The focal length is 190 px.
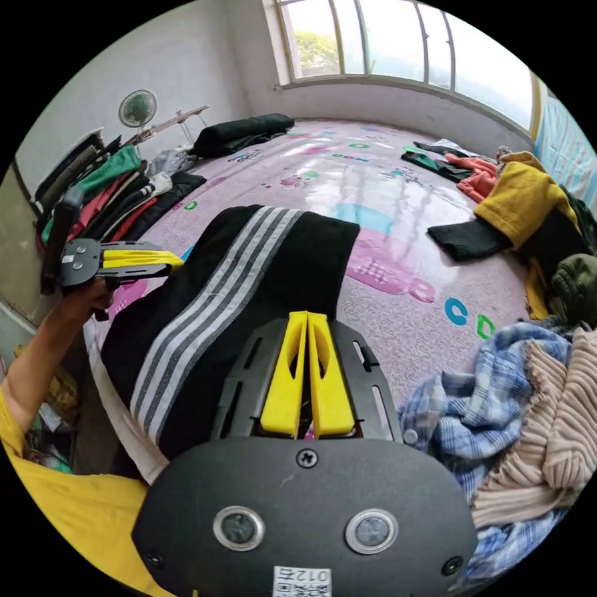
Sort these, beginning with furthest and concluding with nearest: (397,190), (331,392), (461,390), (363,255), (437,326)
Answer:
(397,190)
(363,255)
(437,326)
(461,390)
(331,392)

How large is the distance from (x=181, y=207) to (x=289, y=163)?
18.08 inches

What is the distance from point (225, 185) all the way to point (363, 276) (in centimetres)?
61.7

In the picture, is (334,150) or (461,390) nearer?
(461,390)

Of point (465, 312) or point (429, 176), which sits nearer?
point (465, 312)

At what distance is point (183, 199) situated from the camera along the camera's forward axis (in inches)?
24.88

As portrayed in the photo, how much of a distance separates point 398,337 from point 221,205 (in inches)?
22.97

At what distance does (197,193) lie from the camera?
0.636m

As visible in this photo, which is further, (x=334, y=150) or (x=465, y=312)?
(x=334, y=150)

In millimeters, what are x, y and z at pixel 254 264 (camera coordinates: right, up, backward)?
(-58, 46, -244)

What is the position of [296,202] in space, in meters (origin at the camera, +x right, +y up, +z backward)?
(-0.006, 0.256, -0.467)

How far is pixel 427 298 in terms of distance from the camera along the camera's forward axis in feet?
0.898

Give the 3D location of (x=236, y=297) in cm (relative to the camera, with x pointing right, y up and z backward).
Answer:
(-8.0, 0.2, -23.4)

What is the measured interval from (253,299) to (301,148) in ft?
3.176

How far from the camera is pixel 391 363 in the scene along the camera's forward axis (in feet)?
0.747

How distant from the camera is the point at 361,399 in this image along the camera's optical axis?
0.207ft

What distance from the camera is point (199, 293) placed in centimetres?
24.3

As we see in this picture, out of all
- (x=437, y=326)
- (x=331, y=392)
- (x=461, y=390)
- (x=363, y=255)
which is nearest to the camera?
(x=331, y=392)

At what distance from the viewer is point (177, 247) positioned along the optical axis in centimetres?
43.5

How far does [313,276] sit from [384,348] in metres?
0.141

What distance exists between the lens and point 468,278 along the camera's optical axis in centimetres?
28.5

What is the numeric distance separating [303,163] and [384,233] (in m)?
0.518

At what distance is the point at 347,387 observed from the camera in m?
0.069
